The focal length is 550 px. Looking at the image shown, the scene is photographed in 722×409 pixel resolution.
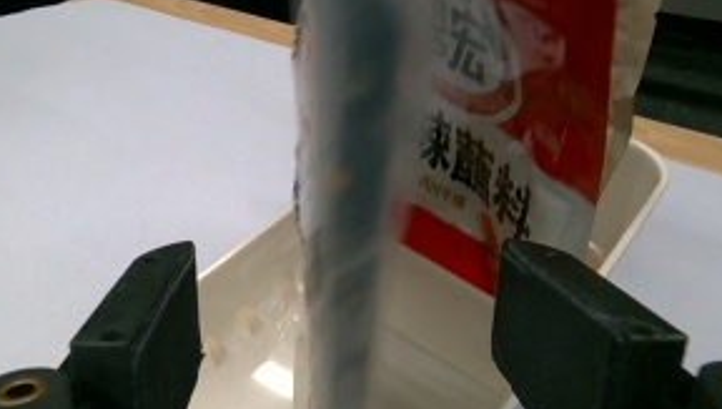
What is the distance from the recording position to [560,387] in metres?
0.081

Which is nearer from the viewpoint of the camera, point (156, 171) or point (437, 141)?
point (437, 141)

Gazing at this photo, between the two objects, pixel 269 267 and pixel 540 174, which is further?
pixel 269 267

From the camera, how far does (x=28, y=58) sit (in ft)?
1.728

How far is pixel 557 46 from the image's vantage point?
0.524ft

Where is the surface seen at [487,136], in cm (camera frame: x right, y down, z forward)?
(4.4, -2.4, 20.0)

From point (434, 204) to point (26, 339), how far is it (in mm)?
232

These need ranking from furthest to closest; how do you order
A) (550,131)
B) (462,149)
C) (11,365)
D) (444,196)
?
(11,365) > (444,196) > (462,149) > (550,131)

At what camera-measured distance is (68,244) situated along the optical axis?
0.335 m

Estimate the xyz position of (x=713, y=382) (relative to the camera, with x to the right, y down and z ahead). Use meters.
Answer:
(0.040, 0.021, 0.066)

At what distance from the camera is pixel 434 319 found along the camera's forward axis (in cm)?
26.3

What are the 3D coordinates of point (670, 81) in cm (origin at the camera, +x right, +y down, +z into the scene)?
(92.9, -36.8, 178.5)

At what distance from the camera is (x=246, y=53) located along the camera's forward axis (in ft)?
1.733

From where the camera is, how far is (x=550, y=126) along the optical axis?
0.572 ft

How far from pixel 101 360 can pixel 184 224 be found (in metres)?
0.298

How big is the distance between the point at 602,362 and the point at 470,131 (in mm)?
142

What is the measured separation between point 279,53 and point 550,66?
399 millimetres

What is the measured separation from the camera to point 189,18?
1.987 ft

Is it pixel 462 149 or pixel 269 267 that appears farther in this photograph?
pixel 269 267

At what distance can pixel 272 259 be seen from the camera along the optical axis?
0.274m

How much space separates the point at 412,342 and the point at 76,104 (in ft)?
1.211

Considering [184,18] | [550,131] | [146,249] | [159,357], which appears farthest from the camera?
[184,18]

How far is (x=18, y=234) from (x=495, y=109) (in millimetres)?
316
